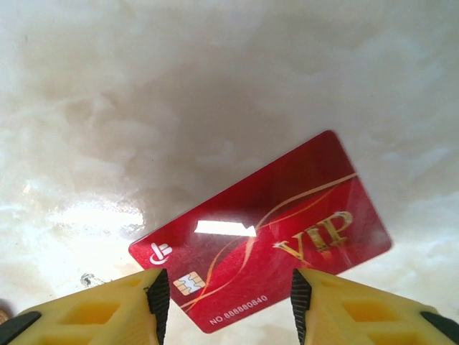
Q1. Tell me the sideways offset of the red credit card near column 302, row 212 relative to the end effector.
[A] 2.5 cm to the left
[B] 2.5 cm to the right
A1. [B]

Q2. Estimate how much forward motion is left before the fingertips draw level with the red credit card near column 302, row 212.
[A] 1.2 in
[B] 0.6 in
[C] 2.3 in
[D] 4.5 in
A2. [B]

